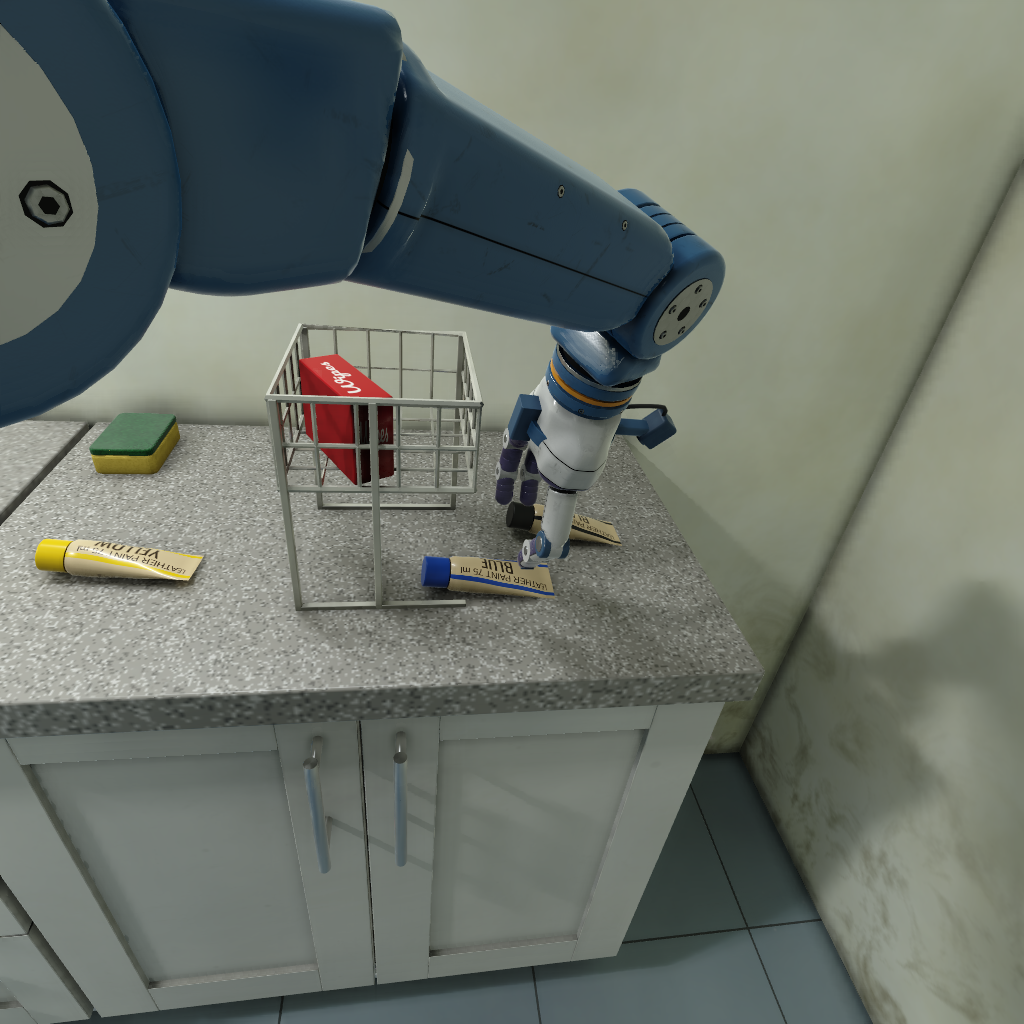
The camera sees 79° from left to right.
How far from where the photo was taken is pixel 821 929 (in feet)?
3.678

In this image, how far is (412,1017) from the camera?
959mm

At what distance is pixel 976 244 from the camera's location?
82.0 cm

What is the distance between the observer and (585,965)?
1.039 metres

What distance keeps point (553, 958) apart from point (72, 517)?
2.805 ft

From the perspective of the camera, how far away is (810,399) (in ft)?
3.015

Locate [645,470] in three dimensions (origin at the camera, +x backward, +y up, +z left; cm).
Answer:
(-95.1, 6.4, -20.4)

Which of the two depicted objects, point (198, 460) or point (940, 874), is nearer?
point (198, 460)

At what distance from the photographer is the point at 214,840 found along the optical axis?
633 millimetres

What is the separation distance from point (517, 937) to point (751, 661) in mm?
588

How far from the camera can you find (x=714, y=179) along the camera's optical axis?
2.400 ft

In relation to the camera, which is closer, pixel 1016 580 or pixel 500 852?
pixel 500 852

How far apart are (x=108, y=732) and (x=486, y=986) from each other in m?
0.841

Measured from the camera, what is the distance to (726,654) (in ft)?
1.808

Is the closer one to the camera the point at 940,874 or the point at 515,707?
the point at 515,707

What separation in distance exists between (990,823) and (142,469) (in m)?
1.136

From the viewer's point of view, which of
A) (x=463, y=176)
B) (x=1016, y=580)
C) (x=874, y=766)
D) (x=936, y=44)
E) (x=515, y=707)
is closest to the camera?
(x=463, y=176)

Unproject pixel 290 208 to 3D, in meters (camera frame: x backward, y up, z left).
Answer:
(-0.155, 0.076, 0.055)

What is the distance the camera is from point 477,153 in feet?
0.615

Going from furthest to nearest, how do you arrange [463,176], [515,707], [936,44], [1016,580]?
1. [1016,580]
2. [936,44]
3. [515,707]
4. [463,176]

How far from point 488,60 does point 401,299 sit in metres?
0.262

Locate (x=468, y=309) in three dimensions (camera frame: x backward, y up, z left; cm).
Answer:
(-77.8, 25.4, 5.4)

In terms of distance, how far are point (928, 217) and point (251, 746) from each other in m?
0.988
